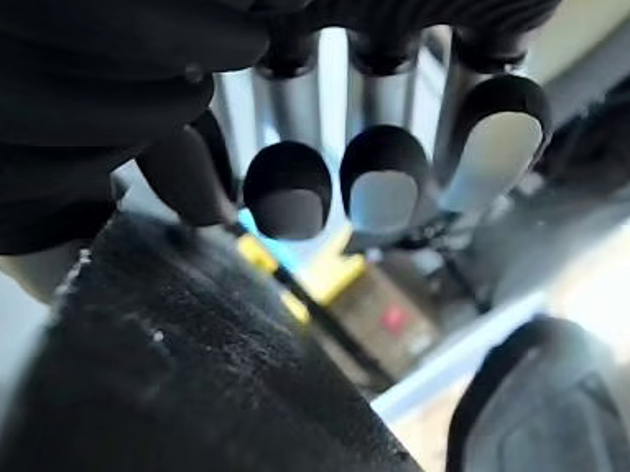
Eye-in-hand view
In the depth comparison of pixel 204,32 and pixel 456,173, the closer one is pixel 204,32.
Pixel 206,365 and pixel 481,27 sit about 2.9 in from each other.
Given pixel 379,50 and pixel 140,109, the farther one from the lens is pixel 379,50.
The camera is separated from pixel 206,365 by 2.5 in.
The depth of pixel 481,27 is 3.5 in.
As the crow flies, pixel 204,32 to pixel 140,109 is 0.5 in.
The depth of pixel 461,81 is 4.0 in.
